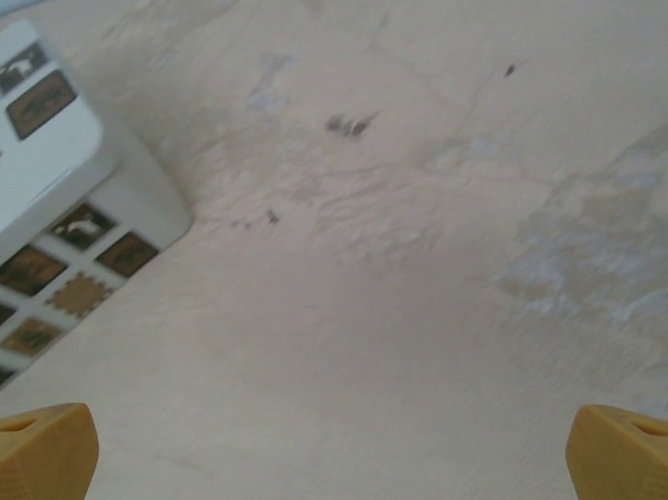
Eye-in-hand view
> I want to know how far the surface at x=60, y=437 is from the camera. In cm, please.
Approx. 8.3 cm.
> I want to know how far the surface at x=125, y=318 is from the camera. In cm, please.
Approx. 27.9 cm.
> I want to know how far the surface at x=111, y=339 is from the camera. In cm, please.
Approx. 27.6 cm.
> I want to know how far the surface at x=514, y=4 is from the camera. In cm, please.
Approx. 29.6 cm.
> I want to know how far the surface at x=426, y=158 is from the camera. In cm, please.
Approx. 26.4 cm.
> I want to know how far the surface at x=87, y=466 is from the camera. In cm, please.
Approx. 9.2 cm.
